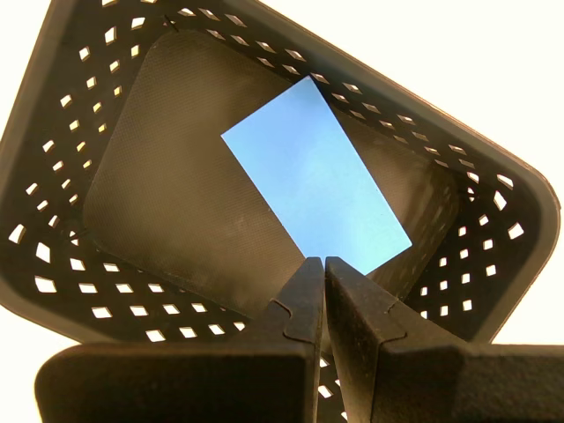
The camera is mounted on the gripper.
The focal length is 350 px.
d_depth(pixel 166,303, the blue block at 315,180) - 39mm
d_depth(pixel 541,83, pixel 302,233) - 42mm
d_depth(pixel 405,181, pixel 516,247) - 49mm
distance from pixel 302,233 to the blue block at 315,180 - 26mm
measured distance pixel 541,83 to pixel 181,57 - 212mm
